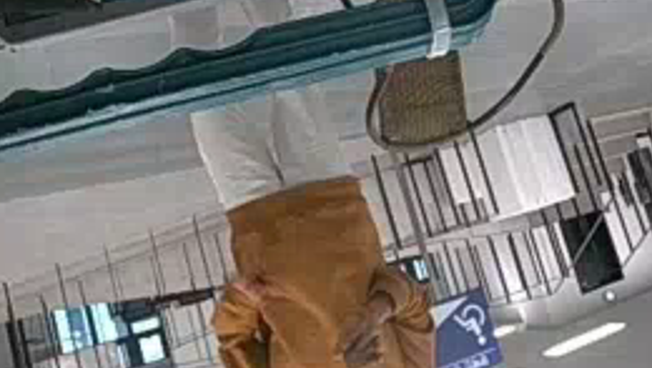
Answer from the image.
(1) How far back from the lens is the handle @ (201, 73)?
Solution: 13.3 cm
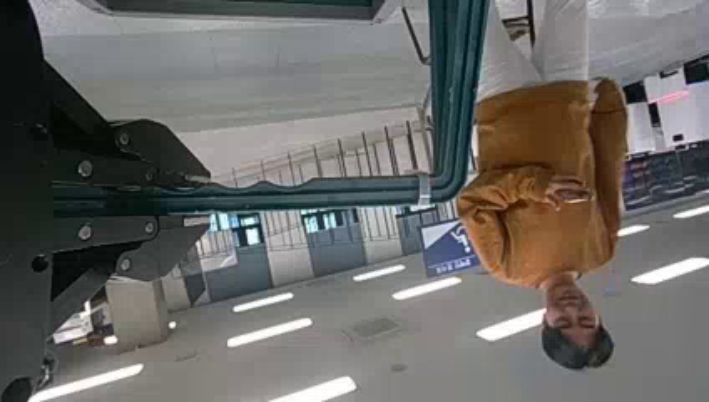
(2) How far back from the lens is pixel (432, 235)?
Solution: 393.5 cm
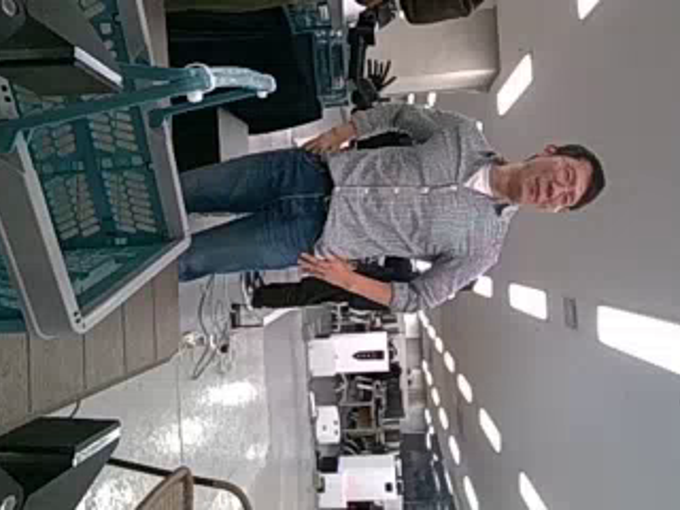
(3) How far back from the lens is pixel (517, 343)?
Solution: 467.1 cm
